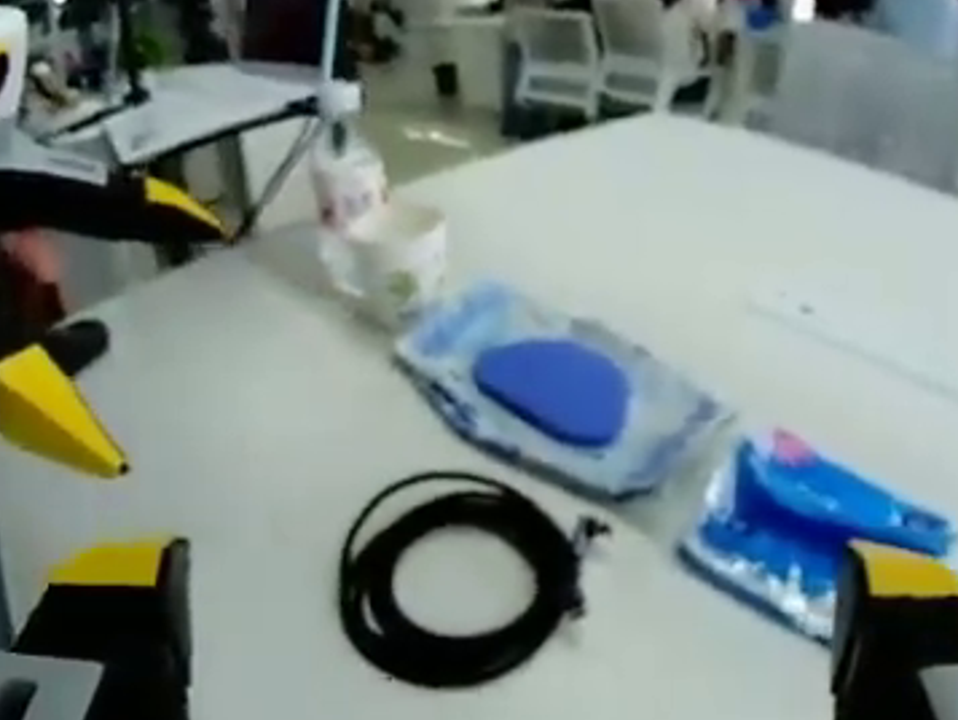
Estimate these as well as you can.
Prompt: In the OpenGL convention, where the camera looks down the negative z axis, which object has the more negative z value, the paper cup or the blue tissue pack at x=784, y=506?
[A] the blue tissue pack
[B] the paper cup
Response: [B] the paper cup

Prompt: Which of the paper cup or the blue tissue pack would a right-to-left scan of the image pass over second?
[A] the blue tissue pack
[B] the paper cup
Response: [B] the paper cup

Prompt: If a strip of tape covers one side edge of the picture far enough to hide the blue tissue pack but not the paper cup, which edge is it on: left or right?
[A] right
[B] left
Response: [A] right

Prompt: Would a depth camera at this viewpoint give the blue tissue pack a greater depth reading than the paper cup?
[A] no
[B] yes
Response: [A] no

